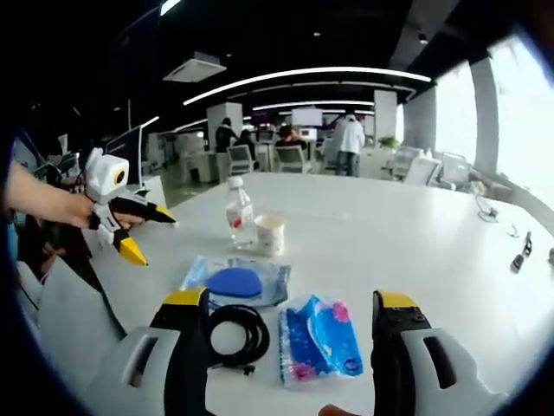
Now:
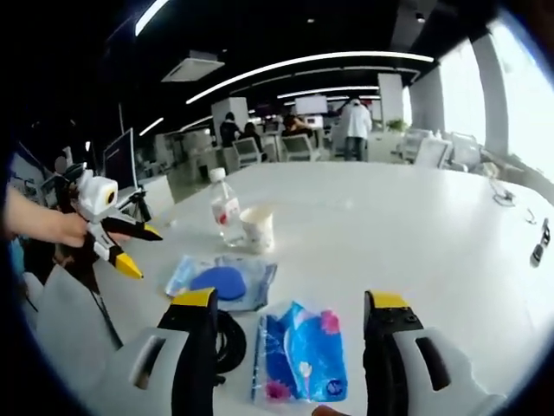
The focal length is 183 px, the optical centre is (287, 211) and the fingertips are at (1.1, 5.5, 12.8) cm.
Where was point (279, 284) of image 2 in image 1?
[293, 283]
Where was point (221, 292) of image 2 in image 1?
[236, 290]
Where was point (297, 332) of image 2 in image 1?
[317, 320]
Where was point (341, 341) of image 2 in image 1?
[352, 329]
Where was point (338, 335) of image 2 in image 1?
[348, 324]
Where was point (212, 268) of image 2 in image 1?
[226, 268]
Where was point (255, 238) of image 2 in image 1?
[269, 242]
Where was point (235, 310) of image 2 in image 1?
[256, 306]
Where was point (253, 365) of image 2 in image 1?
[278, 352]
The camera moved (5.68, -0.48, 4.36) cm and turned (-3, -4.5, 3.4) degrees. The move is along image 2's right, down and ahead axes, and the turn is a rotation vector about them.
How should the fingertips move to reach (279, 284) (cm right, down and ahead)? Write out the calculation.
Same point in image 1: (293, 283)
Lens distortion: small
Without the rotation = (293, 283) rotated by (3, 4.5, -3.4) degrees = (311, 272)
Parallax in x = 311 - 279 = 32 px
Pixels from centre = 311 - 287 = 24 px
Depth = (focal length × move right - pixels from centre × move ahead) / parallax = (183 × 5.68 - 24 × 4.36) / 32 = (1039.44 - 104.64) / 32 = 934.8 / 32 = 29.2 cm
Right of the camera ≈ -1.4 cm
Down from the camera ≈ 12.3 cm
Offset = (right, down, depth) - fingertips = (-1.4, 12.3, 29.2) - (1.1, 5.5, 12.8) = (-2.5, 6.8, 16.4) cm
If I closed now, would that point be between the fingertips? no
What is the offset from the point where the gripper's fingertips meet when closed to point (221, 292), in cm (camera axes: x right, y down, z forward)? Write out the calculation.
Same point in image 1: (236, 290)
Lens distortion: too large to triangulate
Depth by eye ≈ 27.2 cm
Right of the camera ≈ -11.2 cm
Down from the camera ≈ 13.5 cm
Offset = (right, down, depth) - fingertips = (-11.2, 13.5, 27.2) - (1.1, 5.5, 12.8) = (-12.3, 8.0, 14.4) cm
If I closed now, would that point be between the fingertips? no
